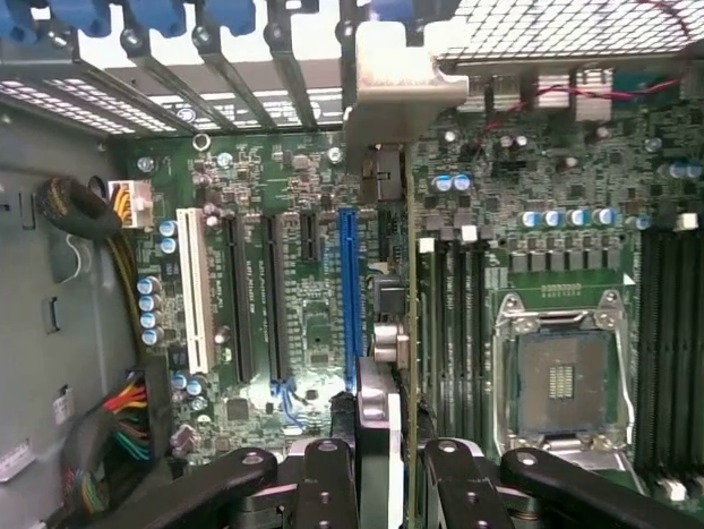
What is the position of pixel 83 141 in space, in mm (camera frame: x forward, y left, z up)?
(208, 126, 58)

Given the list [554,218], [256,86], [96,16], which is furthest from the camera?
[554,218]

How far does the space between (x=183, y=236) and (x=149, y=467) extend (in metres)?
0.115

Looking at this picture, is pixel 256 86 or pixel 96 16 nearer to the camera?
pixel 96 16

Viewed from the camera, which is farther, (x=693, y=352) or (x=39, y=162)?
(x=693, y=352)

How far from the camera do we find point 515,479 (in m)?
0.093

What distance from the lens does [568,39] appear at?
17.6 centimetres

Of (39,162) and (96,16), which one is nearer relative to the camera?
(96,16)

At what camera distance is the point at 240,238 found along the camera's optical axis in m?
0.235

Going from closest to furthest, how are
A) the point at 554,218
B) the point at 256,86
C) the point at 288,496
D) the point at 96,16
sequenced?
the point at 288,496
the point at 96,16
the point at 256,86
the point at 554,218

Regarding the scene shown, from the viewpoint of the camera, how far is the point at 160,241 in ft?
0.781

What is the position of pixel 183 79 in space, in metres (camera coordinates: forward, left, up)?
(0.151, 0.057, 0.062)

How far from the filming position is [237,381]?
0.243 metres

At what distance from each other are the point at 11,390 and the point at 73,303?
47mm

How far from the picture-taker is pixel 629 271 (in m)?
0.242

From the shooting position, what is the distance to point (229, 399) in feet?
0.806

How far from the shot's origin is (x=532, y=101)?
21.3cm

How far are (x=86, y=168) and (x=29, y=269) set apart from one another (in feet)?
0.201

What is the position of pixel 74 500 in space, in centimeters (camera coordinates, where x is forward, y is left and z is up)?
(17.8, 11.3, -9.6)

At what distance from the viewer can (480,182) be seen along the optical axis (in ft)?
0.780

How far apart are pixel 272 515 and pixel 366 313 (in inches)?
6.07

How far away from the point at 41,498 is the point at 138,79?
161 mm

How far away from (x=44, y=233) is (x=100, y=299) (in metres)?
0.046
